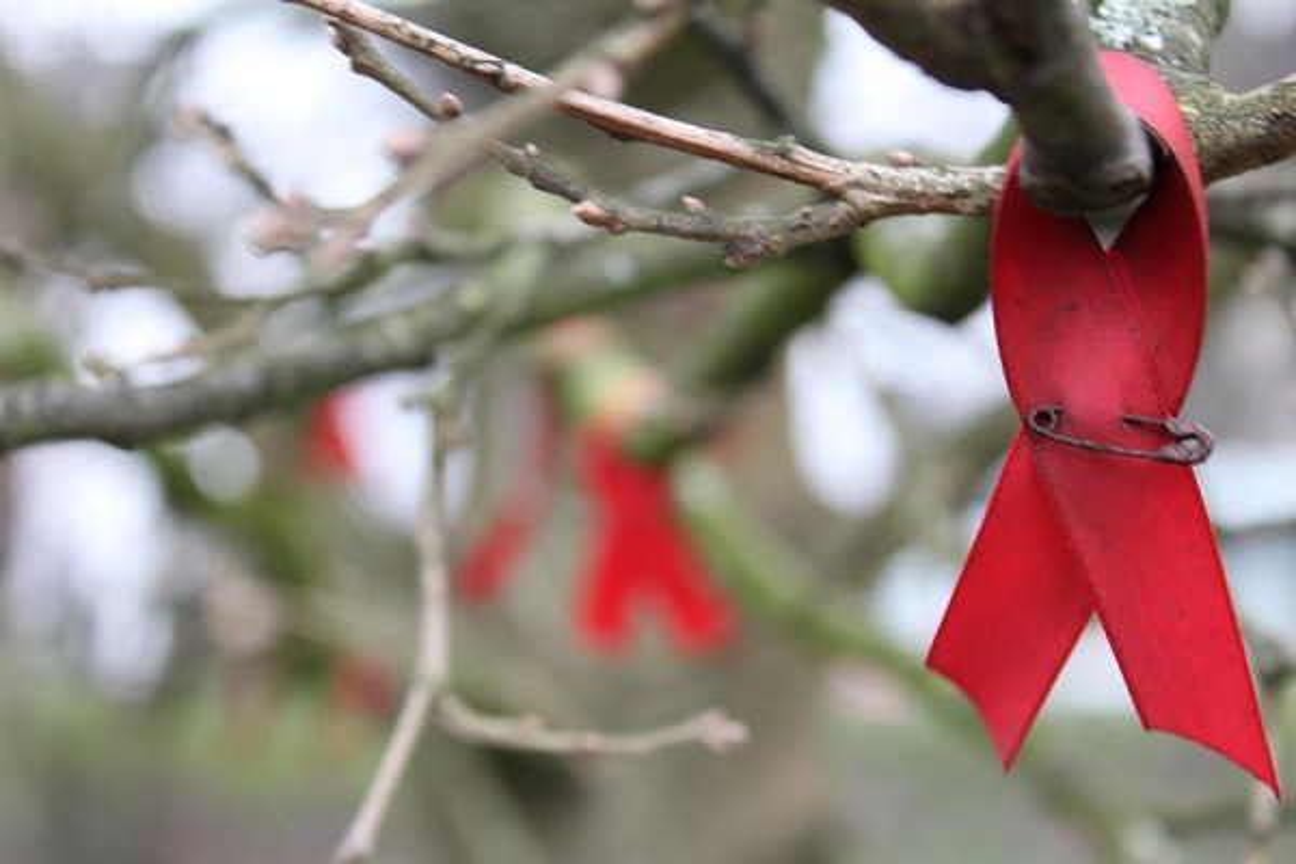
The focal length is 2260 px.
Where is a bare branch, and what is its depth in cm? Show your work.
Pixel: (584, 739)
Endpoints: (441, 724), (746, 739)
Span in pixels = √((746 − 441)² + (739 − 724)²) = 305 px
Physical span ≈ 7.0 cm
Depth = focal length × physical span / span in pixels = 2260 × 7.0 / 305 = 51.9 cm
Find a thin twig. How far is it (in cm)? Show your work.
Pixel: (629, 214)
Endpoints: (335, 42), (849, 232)
Span in pixels = √((849 − 335)² + (232 − 42)²) = 548 px
Physical span ≈ 8.0 cm
Depth = focal length × physical span / span in pixels = 2260 × 8.0 / 548 = 33.0 cm
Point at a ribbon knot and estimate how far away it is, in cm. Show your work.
Pixel: (1102, 469)
Endpoints: (1109, 55), (1141, 716)
Span in pixels = √((1141 − 1109)² + (716 − 55)²) = 662 px
Physical span ≈ 9.9 cm
Depth = focal length × physical span / span in pixels = 2260 × 9.9 / 662 = 33.8 cm
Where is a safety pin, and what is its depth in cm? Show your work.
Pixel: (1169, 452)
Endpoints: (1027, 424), (1212, 446)
Span in pixels = √((1212 − 1027)² + (446 − 424)²) = 186 px
Physical span ≈ 2.8 cm
Depth = focal length × physical span / span in pixels = 2260 × 2.8 / 186 = 34.0 cm
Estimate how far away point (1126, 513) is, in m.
0.340
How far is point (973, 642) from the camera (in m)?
0.366
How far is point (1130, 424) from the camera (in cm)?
33.8
